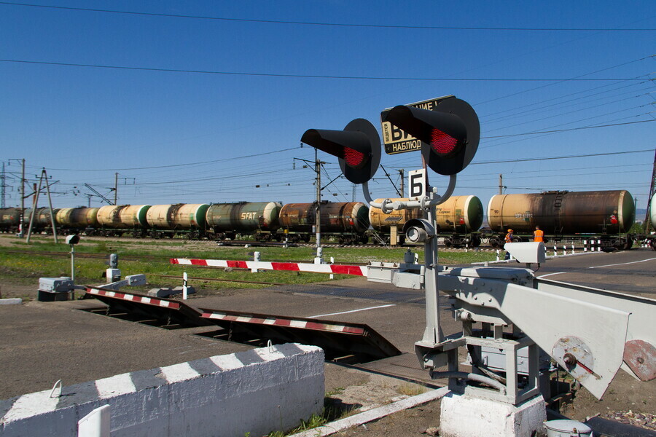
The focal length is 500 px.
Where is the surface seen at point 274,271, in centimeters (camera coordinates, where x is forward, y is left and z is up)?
(1886, 204, -201)

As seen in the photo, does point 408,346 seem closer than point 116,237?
Yes

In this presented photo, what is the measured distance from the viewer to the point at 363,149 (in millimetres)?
4434

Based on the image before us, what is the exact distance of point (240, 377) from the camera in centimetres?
354

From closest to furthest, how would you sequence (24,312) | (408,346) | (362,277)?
1. (408,346)
2. (24,312)
3. (362,277)

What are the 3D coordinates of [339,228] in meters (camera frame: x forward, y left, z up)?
(39.81, -0.91, -0.79)

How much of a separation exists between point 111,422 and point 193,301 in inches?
362

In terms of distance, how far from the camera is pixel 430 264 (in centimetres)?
378

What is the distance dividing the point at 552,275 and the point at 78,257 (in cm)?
2275

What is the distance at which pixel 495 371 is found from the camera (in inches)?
162

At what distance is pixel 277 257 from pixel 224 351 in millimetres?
18135

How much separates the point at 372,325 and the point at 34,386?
5.13 metres

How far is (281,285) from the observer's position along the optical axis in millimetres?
14703

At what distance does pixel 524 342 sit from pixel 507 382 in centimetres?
36

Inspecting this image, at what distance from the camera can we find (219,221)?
4653 cm

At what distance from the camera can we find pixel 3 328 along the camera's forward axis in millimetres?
8219

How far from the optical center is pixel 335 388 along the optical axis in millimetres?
5066

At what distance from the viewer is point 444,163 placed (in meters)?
3.79

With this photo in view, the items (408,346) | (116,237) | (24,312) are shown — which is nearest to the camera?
(408,346)

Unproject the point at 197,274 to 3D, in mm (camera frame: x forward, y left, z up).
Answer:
(17844, 4716, -2036)

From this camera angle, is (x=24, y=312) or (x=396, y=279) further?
(x=24, y=312)

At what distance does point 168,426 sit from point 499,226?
3377 cm

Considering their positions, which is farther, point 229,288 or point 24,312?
point 229,288
